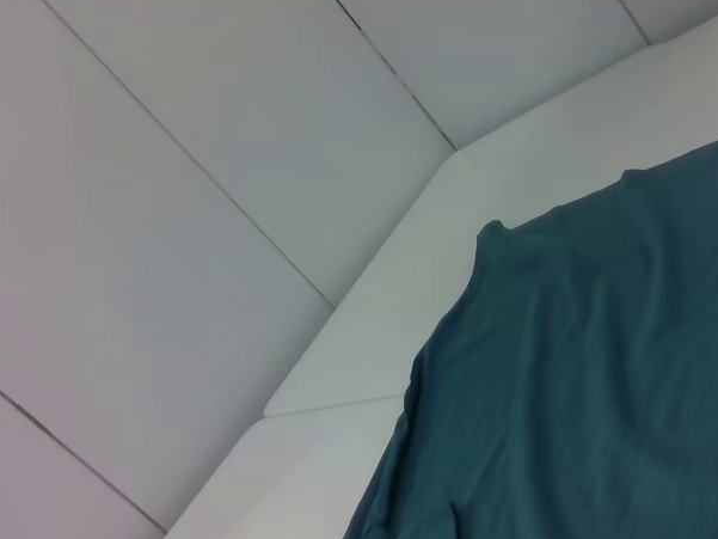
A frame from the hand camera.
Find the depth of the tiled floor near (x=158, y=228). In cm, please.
95 centimetres
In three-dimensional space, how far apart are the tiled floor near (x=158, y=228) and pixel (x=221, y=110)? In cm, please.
19 centimetres
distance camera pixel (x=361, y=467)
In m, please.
0.64 metres
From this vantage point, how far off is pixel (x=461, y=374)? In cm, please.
63 centimetres
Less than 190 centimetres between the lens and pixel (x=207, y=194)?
Yes
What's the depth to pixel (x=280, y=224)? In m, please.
1.05 metres
